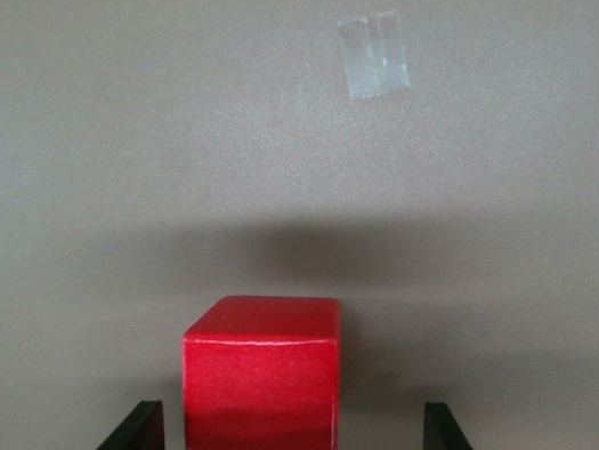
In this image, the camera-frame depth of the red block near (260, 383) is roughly 5 inches.
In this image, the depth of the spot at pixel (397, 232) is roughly 7 inches.
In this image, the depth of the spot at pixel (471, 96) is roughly 7 inches.
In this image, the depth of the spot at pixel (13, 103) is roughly 7 inches.
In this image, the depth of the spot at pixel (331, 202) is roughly 7 inches.
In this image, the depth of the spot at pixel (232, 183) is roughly 7 inches.
